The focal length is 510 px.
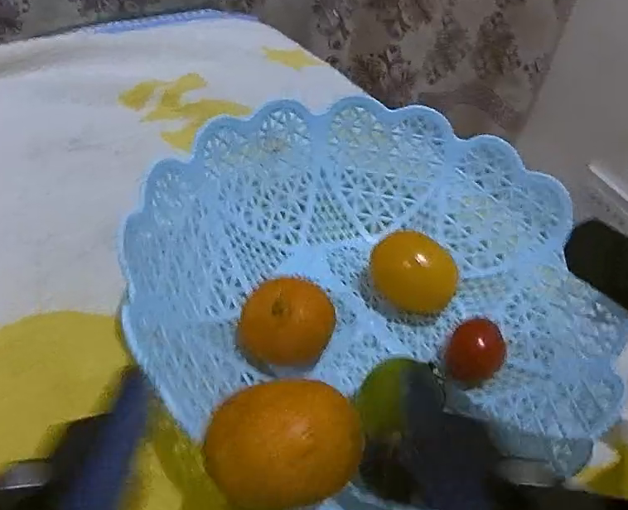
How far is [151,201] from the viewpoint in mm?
199

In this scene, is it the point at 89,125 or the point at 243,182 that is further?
the point at 89,125

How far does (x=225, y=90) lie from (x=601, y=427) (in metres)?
0.305

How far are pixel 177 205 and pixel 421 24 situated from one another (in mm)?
503

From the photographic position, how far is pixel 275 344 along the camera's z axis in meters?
0.196

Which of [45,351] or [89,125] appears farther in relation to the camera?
[89,125]

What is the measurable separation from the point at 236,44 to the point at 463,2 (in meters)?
0.560

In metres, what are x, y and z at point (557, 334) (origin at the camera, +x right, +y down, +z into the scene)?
(0.114, 0.038, 0.219)

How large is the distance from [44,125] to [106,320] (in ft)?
0.542

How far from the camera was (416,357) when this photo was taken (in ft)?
0.742

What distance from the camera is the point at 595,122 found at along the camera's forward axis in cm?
85.4

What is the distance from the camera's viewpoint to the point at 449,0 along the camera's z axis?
756 mm

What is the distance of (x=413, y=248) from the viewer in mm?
229

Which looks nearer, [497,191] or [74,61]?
[497,191]

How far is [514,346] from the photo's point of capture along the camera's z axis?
229 mm

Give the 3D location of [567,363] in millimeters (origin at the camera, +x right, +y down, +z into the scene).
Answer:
(113, 48, 204)

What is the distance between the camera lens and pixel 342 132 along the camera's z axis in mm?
274
